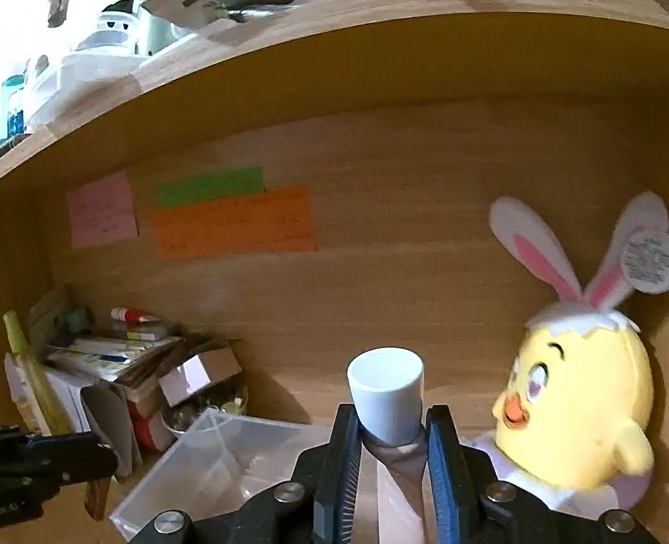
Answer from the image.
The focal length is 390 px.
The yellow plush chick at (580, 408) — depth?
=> 21.4 centimeters
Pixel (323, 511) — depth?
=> 6.9 centimeters
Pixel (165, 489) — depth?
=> 28.6 centimeters
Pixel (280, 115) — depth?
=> 33.7 centimeters
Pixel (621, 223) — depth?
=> 25.9 centimeters
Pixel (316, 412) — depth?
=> 45.0 centimeters
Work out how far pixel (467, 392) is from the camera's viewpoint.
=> 39.0 centimeters
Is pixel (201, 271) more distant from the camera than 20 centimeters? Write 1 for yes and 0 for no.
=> 1
